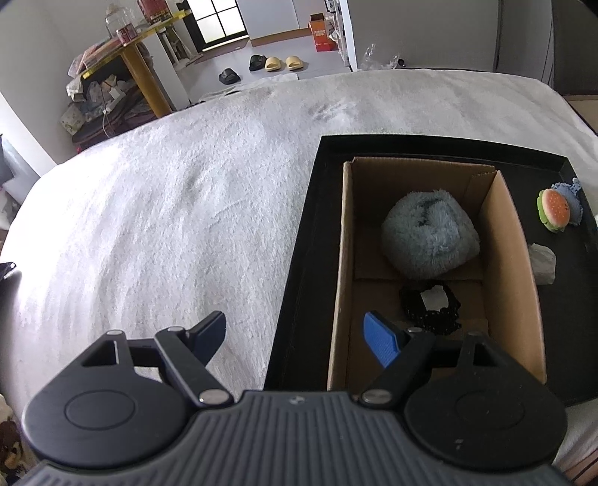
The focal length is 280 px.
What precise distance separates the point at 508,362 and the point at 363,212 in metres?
0.227

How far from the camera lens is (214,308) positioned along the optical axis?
0.294 meters

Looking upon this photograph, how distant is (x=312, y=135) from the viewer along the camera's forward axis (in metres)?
0.429

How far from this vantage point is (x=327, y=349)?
9.38 inches

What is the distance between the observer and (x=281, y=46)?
1858 millimetres

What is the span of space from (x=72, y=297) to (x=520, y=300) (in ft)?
1.960

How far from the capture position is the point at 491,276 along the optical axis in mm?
205

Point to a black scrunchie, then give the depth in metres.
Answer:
[430, 305], 0.217 metres

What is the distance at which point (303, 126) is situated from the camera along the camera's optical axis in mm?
449

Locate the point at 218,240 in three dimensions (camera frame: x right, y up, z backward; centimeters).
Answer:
(-10.0, 1.1, -34.7)

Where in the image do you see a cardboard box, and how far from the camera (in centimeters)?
(523, 299), 14.6 centimeters

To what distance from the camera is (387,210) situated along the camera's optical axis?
269 mm

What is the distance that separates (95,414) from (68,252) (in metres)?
0.580

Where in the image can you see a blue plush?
(574, 204)

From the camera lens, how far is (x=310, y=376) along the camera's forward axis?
226 millimetres

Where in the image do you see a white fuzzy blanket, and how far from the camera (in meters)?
(168, 224), 0.393 meters

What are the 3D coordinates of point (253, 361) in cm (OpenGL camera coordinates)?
(-4.2, -11.0, -25.4)

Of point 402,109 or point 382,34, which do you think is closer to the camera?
point 402,109

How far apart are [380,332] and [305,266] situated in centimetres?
17.4

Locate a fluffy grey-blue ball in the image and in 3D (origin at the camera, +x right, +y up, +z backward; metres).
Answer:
(430, 234), at (0.107, 0.011, -0.203)

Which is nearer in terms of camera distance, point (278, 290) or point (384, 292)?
point (384, 292)

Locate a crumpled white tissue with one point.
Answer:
(542, 262)

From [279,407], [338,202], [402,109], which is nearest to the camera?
[279,407]
